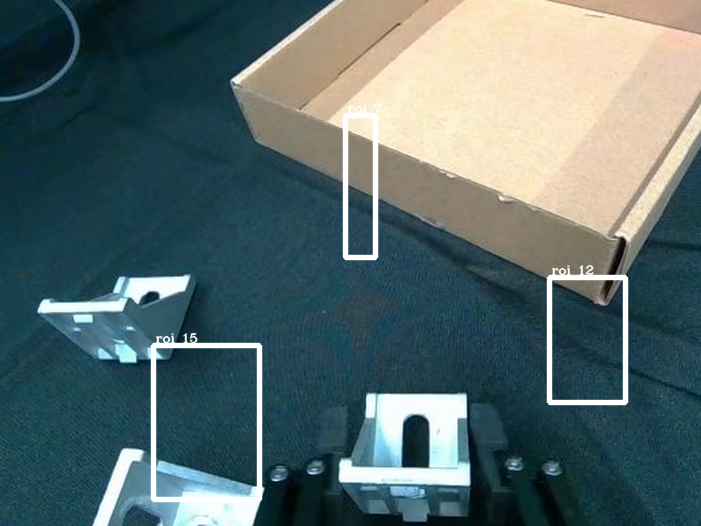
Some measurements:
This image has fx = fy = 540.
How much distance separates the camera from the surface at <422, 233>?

24.1 cm

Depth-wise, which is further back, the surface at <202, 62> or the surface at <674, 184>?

the surface at <202, 62>

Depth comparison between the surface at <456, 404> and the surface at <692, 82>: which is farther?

the surface at <692, 82>

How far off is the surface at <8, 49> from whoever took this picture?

40.6 cm

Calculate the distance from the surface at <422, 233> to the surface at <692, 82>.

17.0 cm

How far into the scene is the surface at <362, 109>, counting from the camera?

29.9 cm

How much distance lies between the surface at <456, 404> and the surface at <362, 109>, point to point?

19.4 cm

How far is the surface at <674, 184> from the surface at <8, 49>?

45.5 cm

